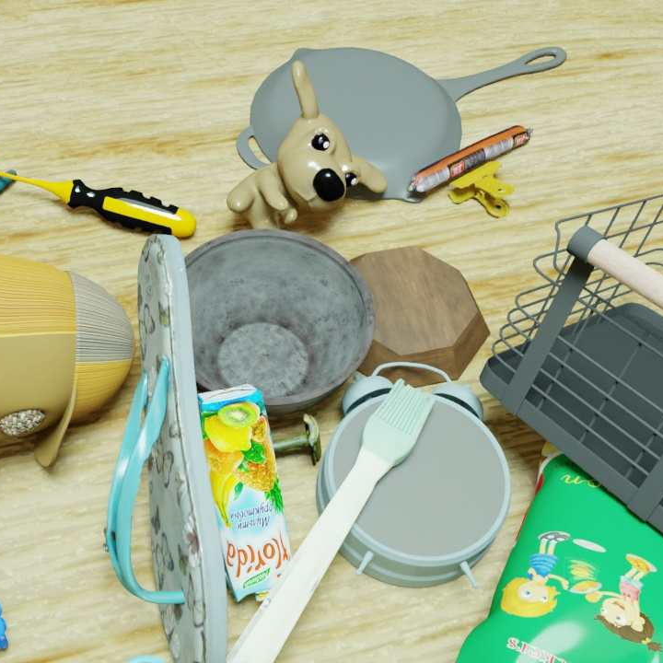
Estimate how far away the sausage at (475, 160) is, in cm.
73.4
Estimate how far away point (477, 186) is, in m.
0.693
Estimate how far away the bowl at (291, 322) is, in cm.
59.4
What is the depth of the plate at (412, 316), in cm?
64.0
